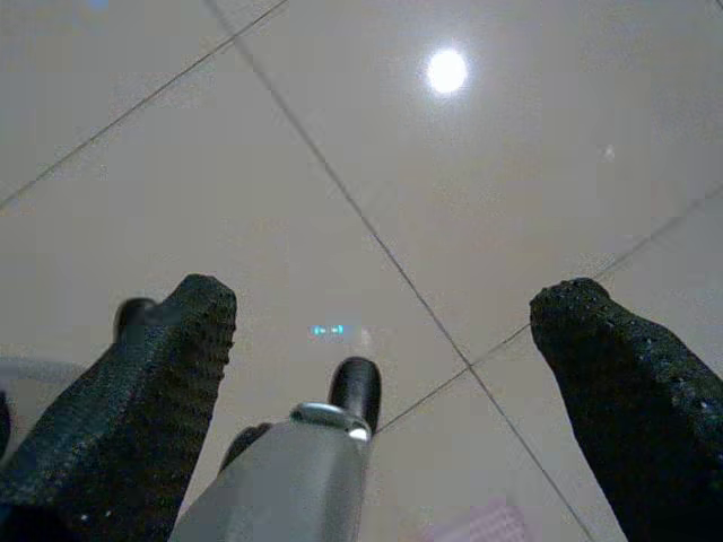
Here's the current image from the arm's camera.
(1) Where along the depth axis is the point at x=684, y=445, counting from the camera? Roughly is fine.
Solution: about 6 centimeters
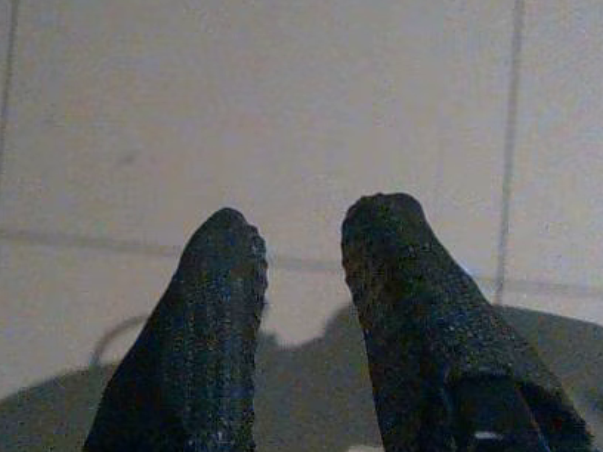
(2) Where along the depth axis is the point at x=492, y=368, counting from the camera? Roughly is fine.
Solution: about 7 centimeters
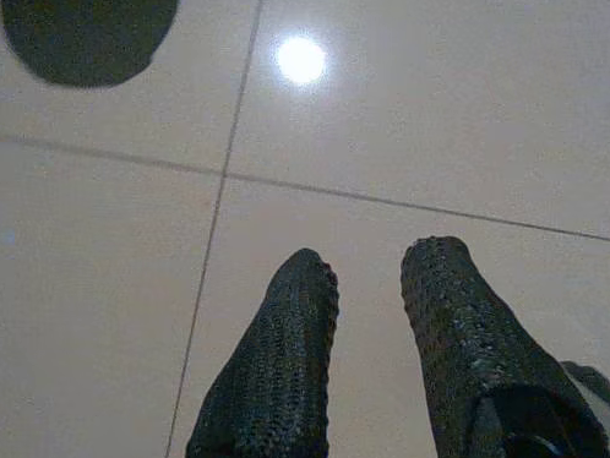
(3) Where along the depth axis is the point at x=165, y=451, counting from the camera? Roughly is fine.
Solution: about 67 centimeters
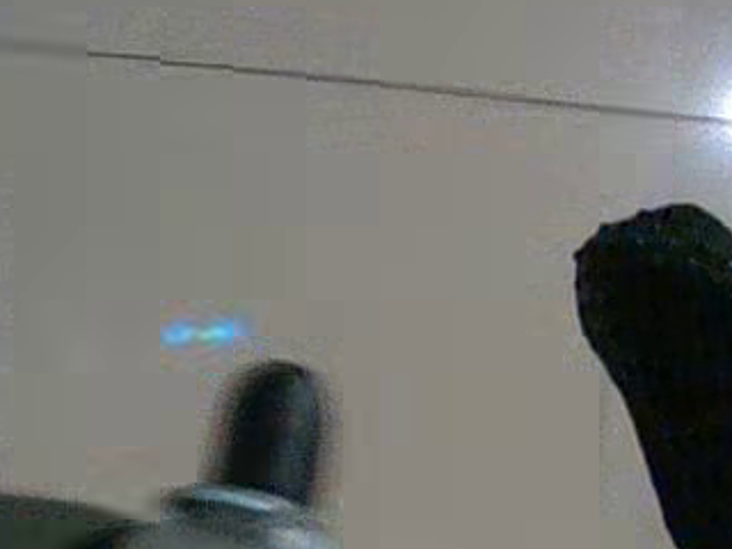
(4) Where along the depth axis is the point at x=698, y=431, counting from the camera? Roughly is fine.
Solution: about 9 centimeters
